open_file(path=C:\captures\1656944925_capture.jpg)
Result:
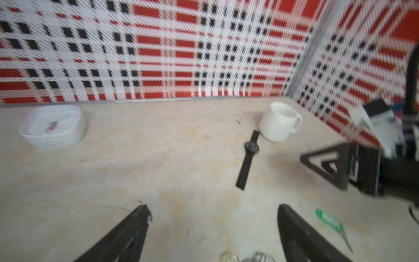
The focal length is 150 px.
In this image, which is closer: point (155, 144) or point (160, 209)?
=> point (160, 209)
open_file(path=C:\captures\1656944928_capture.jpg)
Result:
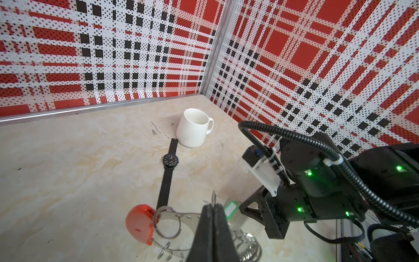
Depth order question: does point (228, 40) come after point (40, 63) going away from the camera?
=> yes
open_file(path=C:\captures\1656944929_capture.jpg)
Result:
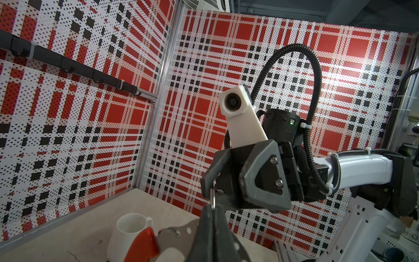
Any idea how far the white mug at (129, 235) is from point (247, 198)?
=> 424 millimeters
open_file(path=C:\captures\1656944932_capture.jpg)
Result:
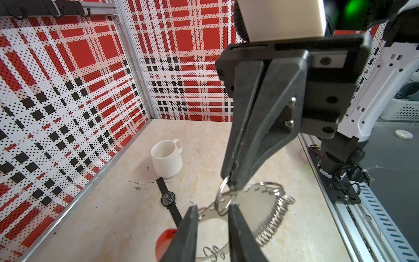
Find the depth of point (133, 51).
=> 654 millimeters
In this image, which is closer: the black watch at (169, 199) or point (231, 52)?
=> point (231, 52)
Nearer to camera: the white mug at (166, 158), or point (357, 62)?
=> point (357, 62)
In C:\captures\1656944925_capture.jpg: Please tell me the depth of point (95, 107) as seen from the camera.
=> 440 millimeters
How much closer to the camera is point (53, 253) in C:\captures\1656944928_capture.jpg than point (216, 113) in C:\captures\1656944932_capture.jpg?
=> 568 millimeters
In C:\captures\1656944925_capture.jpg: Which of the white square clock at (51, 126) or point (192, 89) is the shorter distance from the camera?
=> the white square clock at (51, 126)
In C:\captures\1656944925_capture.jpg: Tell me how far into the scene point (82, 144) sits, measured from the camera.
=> 337 millimeters
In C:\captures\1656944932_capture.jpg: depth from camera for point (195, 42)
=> 604 millimeters
